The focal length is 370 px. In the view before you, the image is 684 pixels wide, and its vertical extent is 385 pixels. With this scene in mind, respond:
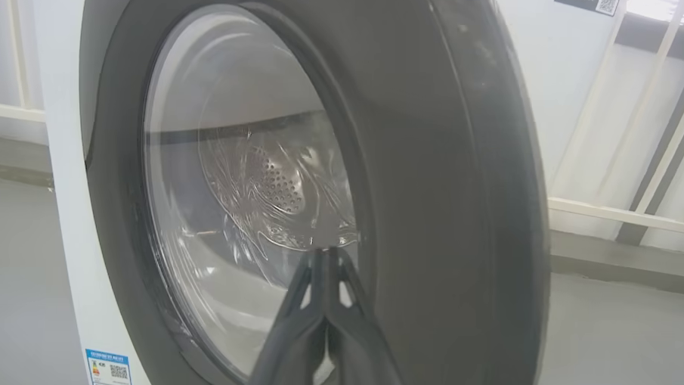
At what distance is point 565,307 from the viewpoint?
1.058 meters

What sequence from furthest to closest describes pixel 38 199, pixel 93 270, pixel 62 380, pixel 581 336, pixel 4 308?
pixel 38 199 → pixel 581 336 → pixel 4 308 → pixel 62 380 → pixel 93 270

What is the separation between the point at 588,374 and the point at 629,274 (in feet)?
1.939

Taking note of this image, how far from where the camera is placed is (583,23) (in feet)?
1.191

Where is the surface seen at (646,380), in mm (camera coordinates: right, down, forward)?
(686, 425, 832)

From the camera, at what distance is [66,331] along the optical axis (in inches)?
27.81

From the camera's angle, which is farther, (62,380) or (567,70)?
(62,380)

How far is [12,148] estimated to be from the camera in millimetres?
1282

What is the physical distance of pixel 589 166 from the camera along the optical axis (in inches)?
48.90

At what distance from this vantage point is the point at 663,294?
3.951ft

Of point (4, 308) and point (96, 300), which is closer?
point (96, 300)

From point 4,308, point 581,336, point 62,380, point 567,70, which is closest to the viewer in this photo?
point 567,70

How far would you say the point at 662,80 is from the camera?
43.96 inches

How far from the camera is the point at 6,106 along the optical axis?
3.815 ft

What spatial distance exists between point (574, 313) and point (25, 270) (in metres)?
1.405

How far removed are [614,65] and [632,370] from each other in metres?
0.840

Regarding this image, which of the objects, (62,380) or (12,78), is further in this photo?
(12,78)

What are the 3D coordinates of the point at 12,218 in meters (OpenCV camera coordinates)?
(-0.953, 0.075, 1.040)

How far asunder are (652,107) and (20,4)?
1918 millimetres

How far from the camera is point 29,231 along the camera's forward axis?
3.283 feet

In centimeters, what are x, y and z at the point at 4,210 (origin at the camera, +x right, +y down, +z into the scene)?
(-99.6, 5.4, 106.0)

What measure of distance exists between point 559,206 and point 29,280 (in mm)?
1565

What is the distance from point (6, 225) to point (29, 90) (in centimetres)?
43.8
